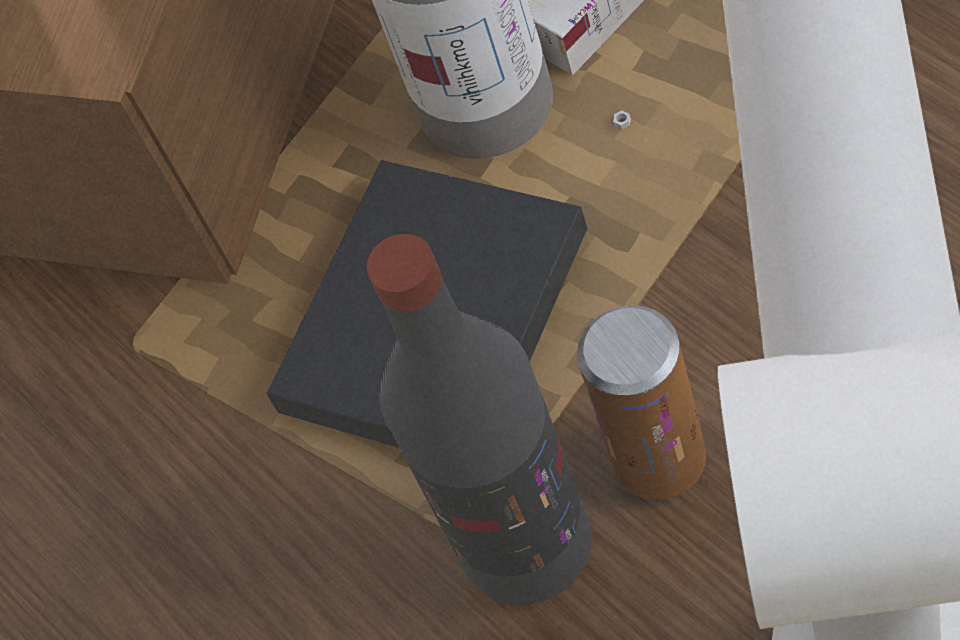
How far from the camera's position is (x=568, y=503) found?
1.095 meters

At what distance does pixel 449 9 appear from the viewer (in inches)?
46.45

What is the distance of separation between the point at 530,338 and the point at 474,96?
0.154 meters

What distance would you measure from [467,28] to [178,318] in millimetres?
264

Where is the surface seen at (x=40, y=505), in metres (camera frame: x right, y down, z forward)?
(-0.264, 0.112, 1.245)

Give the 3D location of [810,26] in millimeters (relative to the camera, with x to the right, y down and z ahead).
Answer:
(114, -101, 712)

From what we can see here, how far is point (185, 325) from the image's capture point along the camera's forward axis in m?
1.287

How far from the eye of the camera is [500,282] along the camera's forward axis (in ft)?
4.018

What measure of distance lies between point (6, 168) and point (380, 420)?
0.273 m

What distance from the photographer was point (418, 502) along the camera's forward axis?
3.911 ft

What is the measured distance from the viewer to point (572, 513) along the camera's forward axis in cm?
110.6

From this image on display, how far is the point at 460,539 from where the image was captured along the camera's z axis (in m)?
1.086

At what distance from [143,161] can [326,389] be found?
0.554 ft

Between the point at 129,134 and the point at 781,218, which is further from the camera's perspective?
the point at 129,134

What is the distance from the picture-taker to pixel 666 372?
1054 mm

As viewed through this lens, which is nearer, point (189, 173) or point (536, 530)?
point (536, 530)

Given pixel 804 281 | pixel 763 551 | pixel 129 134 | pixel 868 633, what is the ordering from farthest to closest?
1. pixel 129 134
2. pixel 868 633
3. pixel 804 281
4. pixel 763 551
